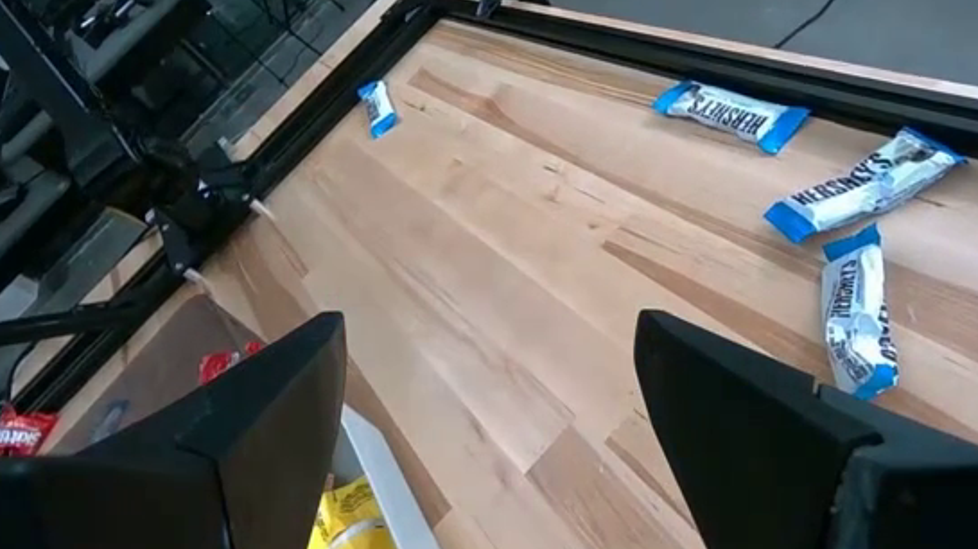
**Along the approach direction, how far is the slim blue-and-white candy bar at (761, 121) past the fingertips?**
Approximately 0.265 m.

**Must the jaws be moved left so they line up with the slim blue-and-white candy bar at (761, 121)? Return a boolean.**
False

